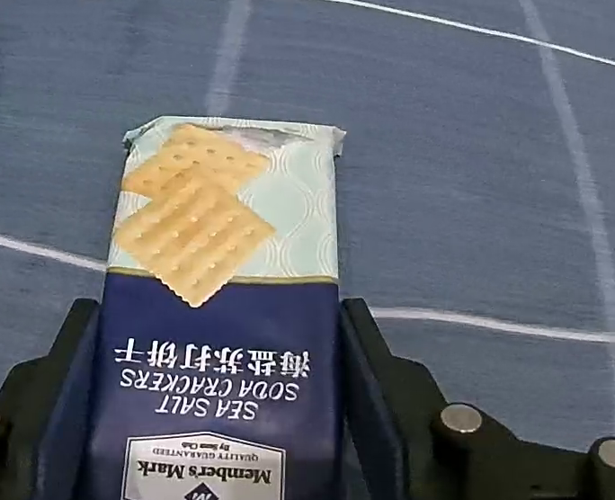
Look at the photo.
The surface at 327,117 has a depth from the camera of 16.9 centimeters.
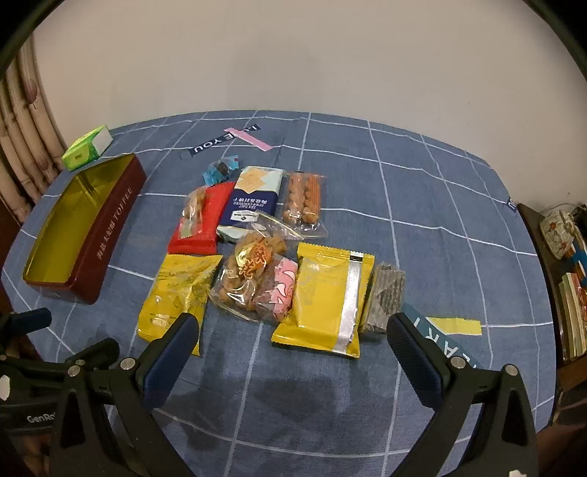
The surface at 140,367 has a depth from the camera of 5.8 centimeters.
